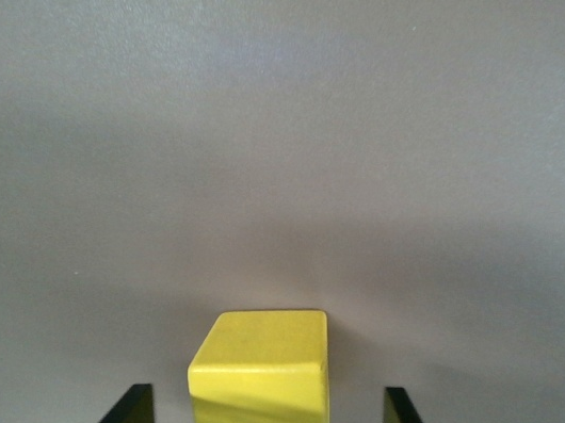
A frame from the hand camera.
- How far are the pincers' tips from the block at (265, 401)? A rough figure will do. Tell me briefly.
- About 2 cm.
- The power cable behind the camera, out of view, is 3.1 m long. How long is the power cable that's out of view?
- 3.1 m long
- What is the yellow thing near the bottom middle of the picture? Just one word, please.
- Block
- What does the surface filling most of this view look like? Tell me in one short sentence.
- It is a plain, smooth grey surface.
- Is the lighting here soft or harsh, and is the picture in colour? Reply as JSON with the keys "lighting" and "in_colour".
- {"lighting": "soft", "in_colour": true}
